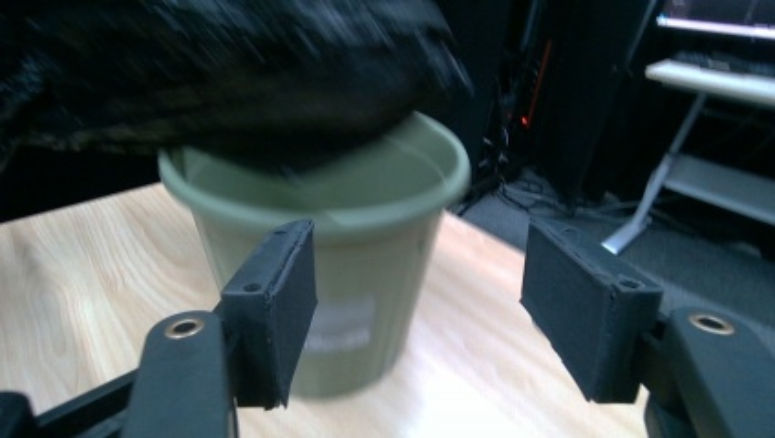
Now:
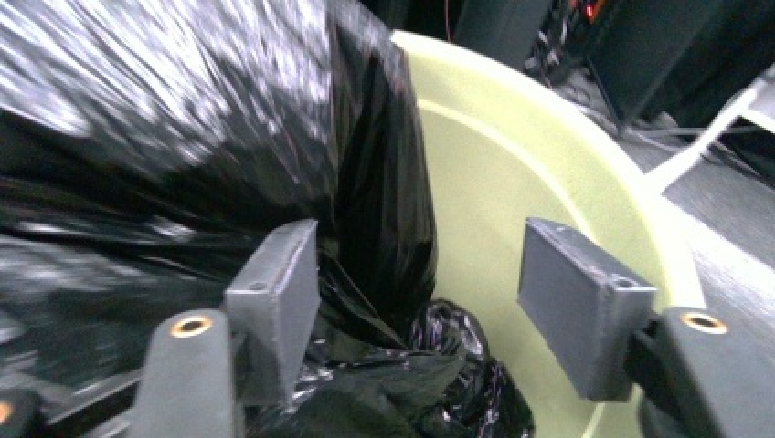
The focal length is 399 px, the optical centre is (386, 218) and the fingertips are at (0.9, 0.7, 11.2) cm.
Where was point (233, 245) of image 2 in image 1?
[256, 147]
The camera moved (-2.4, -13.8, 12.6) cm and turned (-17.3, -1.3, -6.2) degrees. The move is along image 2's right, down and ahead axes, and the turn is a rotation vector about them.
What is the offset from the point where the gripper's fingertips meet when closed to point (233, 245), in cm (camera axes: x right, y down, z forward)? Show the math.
Match in image 1: (256, 147)
Lens distortion: small
Corrected for the turn = (256, 147) rotated by (17.3, 1.3, 6.2) degrees = (268, -3)
Disparity in y = -3 − 245 = -248 px
Pixels from centre = -3 − 218 = -221 px
Depth = (focal length × move down − pixels from centre × move ahead) ÷ disparity = (399 × (-13.8) − (-221) × 12.6) ÷ (-248) = (-5506.2 − (-2784.6)) ÷ (-248) = -2721.6 ÷ (-248) = 11.0 cm
Right of the camera = (x − centre x) × depth ÷ focal length = (233 − 386) × 11.0 ÷ 399 = -4.2 cm
Down from the camera = (y − centre y) × depth ÷ focal length = (245 − 218) × 11.0 ÷ 399 = 0.7 cm
Offset = (right, down, depth) − fingertips = (-4.2, 0.7, 11.0) − (0.9, 0.7, 11.2) = (-5.1, 0.0, -0.2) cm
If I closed now, would that point be between the fingertips? no
